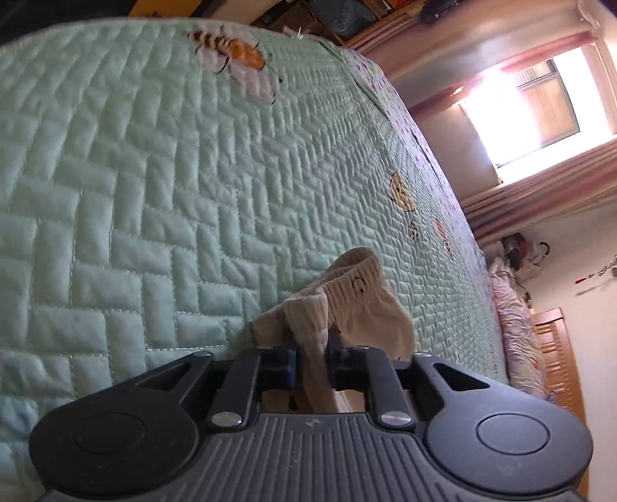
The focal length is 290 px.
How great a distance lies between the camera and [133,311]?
92 millimetres

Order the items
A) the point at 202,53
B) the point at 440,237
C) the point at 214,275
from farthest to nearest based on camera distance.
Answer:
1. the point at 440,237
2. the point at 202,53
3. the point at 214,275

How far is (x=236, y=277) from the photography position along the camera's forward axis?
14.4cm

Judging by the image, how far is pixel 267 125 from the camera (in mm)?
210

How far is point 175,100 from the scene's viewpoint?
13.6 centimetres

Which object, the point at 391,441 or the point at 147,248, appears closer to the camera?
the point at 391,441

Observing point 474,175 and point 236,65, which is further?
point 474,175

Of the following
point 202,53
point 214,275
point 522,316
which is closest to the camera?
point 214,275

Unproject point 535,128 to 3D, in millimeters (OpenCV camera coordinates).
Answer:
(2029, -1261, 1791)

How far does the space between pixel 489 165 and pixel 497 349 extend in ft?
5.651

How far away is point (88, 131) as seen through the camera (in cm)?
8.7

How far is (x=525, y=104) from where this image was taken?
1656 millimetres

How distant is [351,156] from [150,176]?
10.45 inches

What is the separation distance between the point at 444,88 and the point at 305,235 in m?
2.208

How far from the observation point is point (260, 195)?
0.179 m

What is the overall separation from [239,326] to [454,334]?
46.1cm

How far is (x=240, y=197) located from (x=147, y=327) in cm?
9.5

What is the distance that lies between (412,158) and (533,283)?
7.633 feet

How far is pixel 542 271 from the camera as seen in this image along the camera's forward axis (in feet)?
6.975

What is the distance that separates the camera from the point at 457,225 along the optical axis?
105.2 centimetres

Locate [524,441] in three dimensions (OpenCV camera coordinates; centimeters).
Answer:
(4.8, 4.0, 4.3)

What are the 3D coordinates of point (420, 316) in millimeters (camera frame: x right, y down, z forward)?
(137, 62, 347)

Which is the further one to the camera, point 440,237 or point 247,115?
point 440,237
